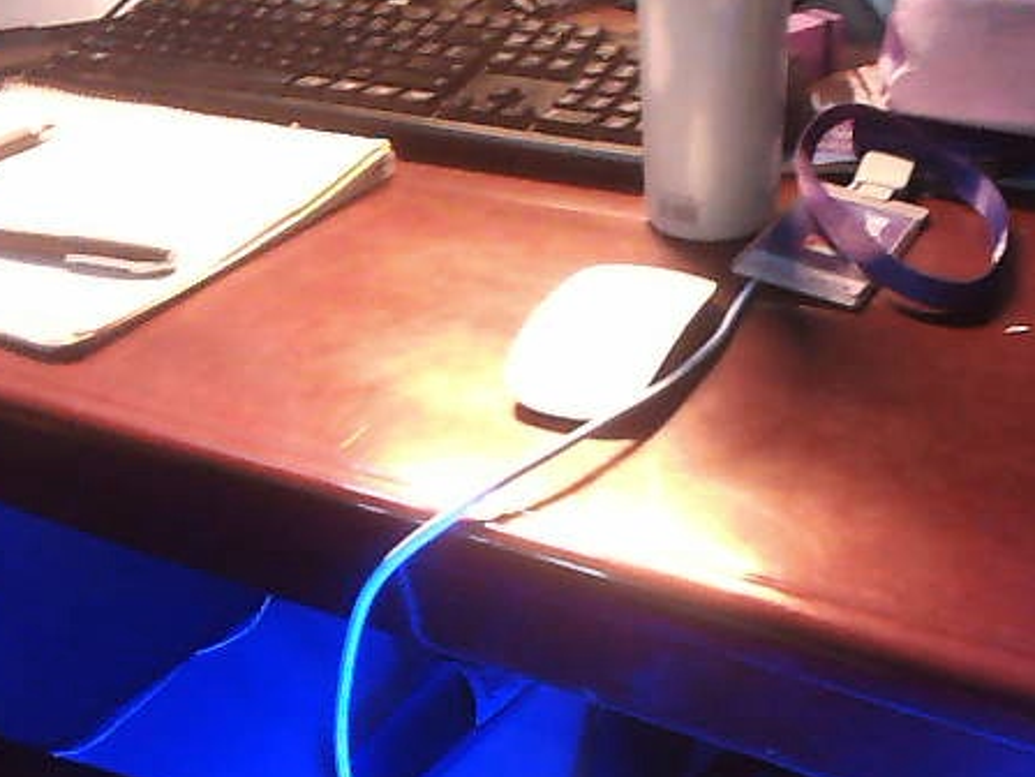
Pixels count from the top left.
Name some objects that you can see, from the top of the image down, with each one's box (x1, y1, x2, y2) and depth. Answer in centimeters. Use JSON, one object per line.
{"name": "purple lanyard", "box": [795, 104, 1010, 312], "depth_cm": 47.7}
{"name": "ID card badge", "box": [732, 187, 929, 310], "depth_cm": 46.9}
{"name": "white computer mouse", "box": [506, 264, 716, 421], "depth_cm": 40.4}

